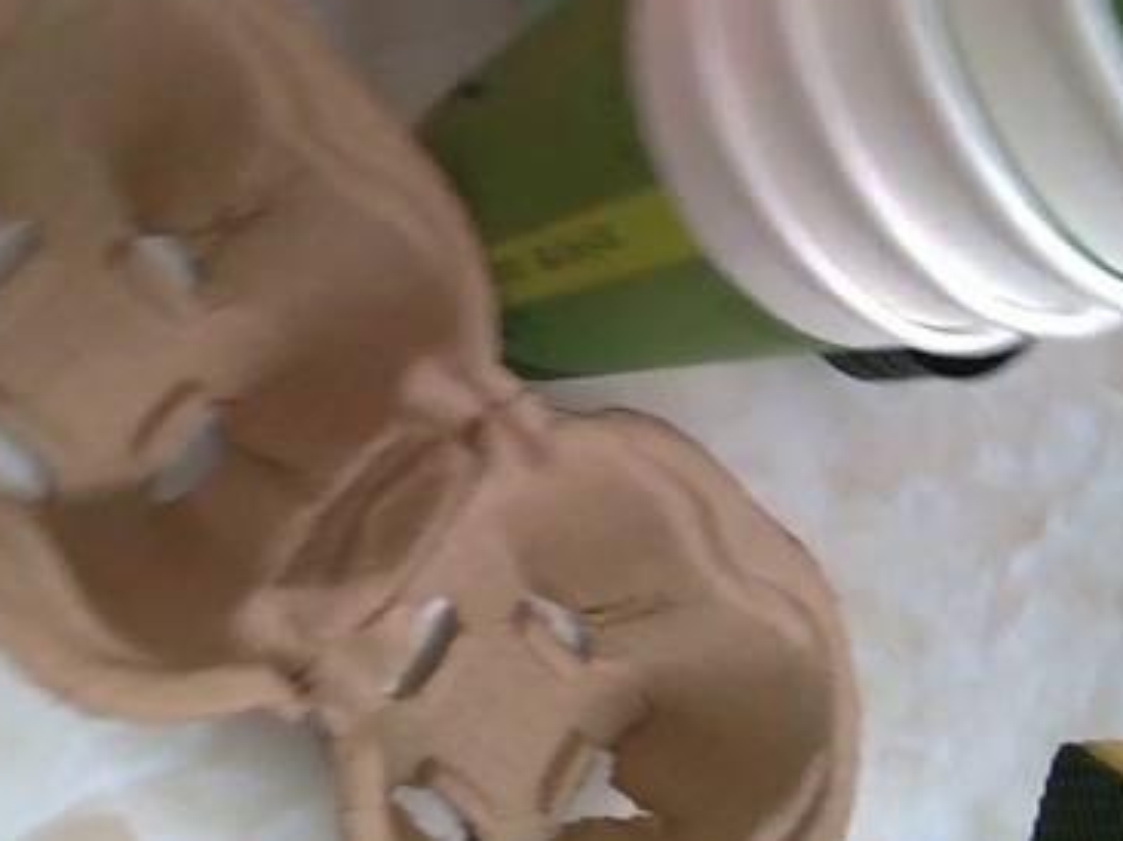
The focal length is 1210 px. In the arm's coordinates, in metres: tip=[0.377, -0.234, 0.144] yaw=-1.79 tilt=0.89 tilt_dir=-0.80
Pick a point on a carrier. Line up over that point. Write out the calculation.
Carrier: pixel (151, 375)
Going straight down, the gripper lands at: (4, 723)
Gap right in the image ≈ 0.020 m
Gap up in the image ≈ 0.061 m
Image right, in the arm's axes = (cos(yaw), sin(yaw)) = (cos(-1.79), sin(-1.79)) = (-0.217, -0.976)
Image up, in the arm's axes = (-sin(yaw), cos(yaw)) = (0.976, -0.217)
Move = gap right * image right + gap up * image up = 0.020 * (-0.217, -0.976) + 0.061 * (0.976, -0.217) = (0.055, -0.033) m
Target = tip + move = (0.377, -0.234) + (0.055, -0.033) = (0.432, -0.267) m
Distance to move = sqrt(0.055^2 + (-0.033)^2) = 0.064 m
Already lined up (within 0.02 m)? 0.064 >= 0.02, so no
